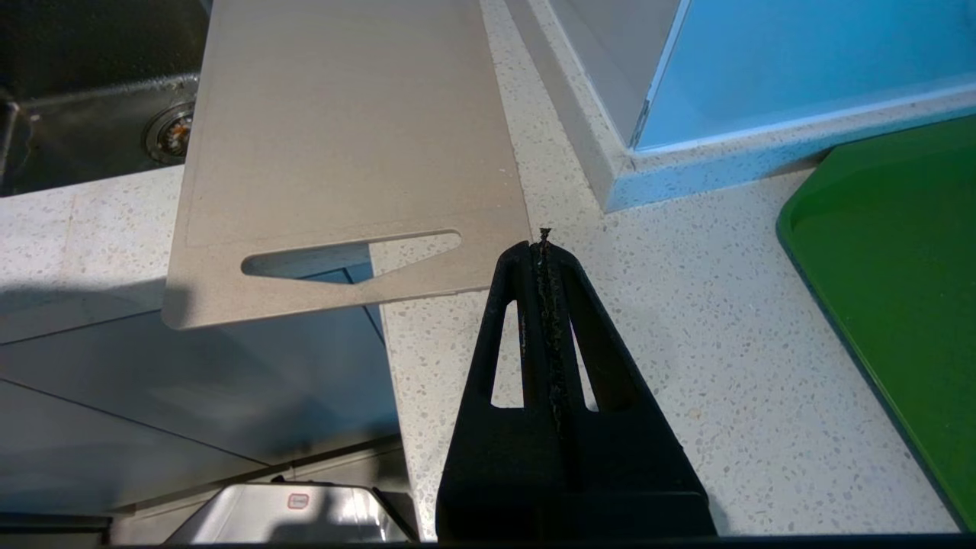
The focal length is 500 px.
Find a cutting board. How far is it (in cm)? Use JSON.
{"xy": [351, 143], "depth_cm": 37.3}
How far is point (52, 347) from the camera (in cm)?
37.9
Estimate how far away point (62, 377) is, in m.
0.43
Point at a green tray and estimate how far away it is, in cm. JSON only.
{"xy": [875, 227], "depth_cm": 34.4}
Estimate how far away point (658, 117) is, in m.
0.30
